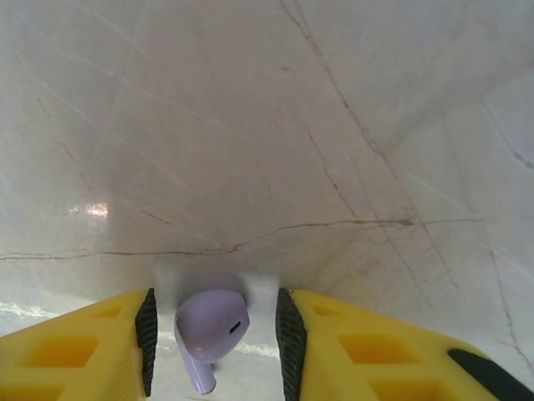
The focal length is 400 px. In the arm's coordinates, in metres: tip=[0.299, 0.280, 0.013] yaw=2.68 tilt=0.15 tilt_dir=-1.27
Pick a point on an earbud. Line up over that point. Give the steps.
Earbud: at (212, 320)
Where the gripper would land: (215, 310)
Error right in the image ≈ 0.000 m
Error up in the image ≈ 0.002 m
Image right, in the arm's axes = (cos(yaw), sin(yaw)) = (cos(2.68), sin(2.68)) = (-0.895, 0.445)
Image up, in the arm's axes = (-sin(yaw), cos(yaw)) = (-0.445, -0.895)
Move = error right · image right + error up · image up = 0.000 · (-0.895, 0.445) + 0.002 · (-0.445, -0.895) = (-0.001, -0.002) m
Goal = tip + move = (0.299, 0.280) + (-0.001, -0.002) = (0.298, 0.278) m
Distance to move = √((-0.001)² + (-0.002)²) = 0.002 m
Lined up before moving (within 0.02 m)? 0.002 < 0.02, so yes
